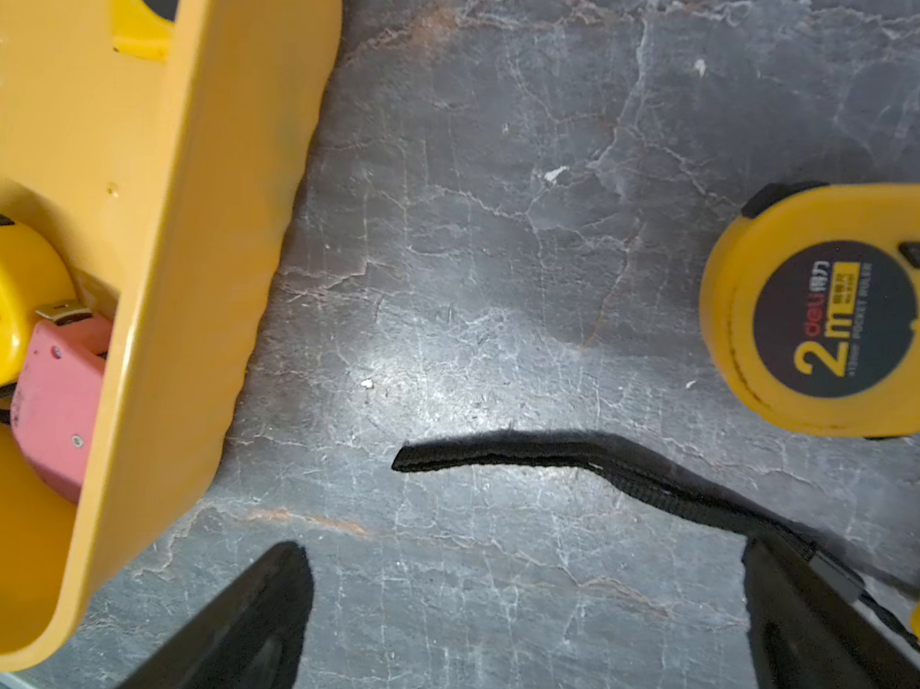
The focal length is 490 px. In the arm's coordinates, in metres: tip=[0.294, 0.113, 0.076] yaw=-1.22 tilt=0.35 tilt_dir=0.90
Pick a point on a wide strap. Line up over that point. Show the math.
Wide strap: pixel (590, 464)
Going straight down, the gripper lands at: (565, 431)
Gap right in the image ≈ 0.008 m
Gap up in the image ≈ -0.009 m
Image right, in the arm's axes = (cos(yaw), sin(yaw)) = (cos(-1.22), sin(-1.22)) = (0.344, -0.939)
Image up, in the arm's axes = (-sin(yaw), cos(yaw)) = (0.939, 0.344)
Move = gap right × image right + gap up × image up = 0.008 × (0.344, -0.939) + (-0.009) × (0.939, 0.344) = (-0.006, -0.011) m
New position = tip + move = (0.294, 0.113) + (-0.006, -0.011) = (0.288, 0.102) m
Distance to move = √((-0.006)² + (-0.011)²) = 0.013 m
Lined up before the move (within 0.02 m)? 0.013 < 0.02, so yes
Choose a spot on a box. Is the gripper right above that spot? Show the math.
Box: pixel (211, 258)
Going straight down, the gripper lands at: (565, 431)
Gap right in the image ≈ -0.088 m
Gap up in the image ≈ 0.056 m
Image right, in the arm's axes = (cos(yaw), sin(yaw)) = (cos(-1.22), sin(-1.22)) = (0.344, -0.939)
Image up, in the arm's axes = (-sin(yaw), cos(yaw)) = (0.939, 0.344)
Move = gap right × image right + gap up × image up = -0.088 × (0.344, -0.939) + 0.056 × (0.939, 0.344) = (0.022, 0.102) m
New position = tip + move = (0.294, 0.113) + (0.022, 0.102) = (0.316, 0.215) m
Distance to move = √(0.022² + 0.102²) = 0.104 m
Lined up (within 0.02 m)? 0.104 ≥ 0.02, so no
